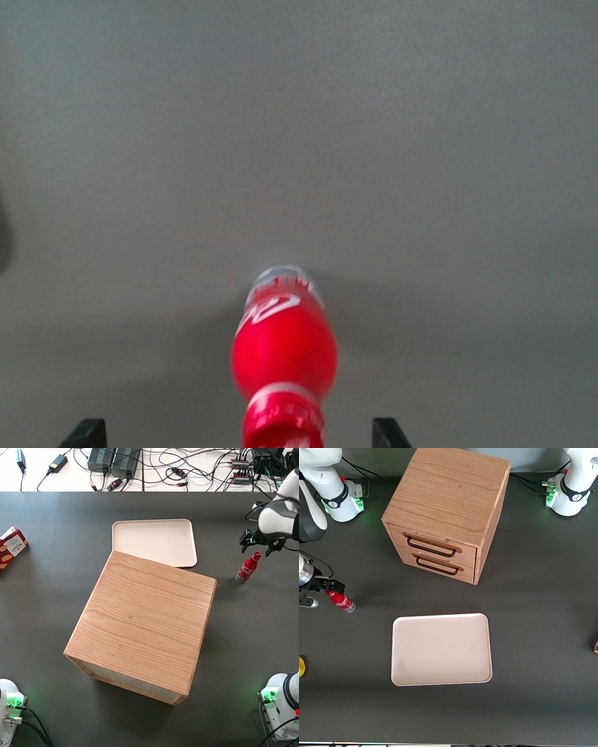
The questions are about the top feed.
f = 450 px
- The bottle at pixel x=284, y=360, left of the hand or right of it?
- right
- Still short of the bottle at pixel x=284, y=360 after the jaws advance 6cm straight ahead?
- nope
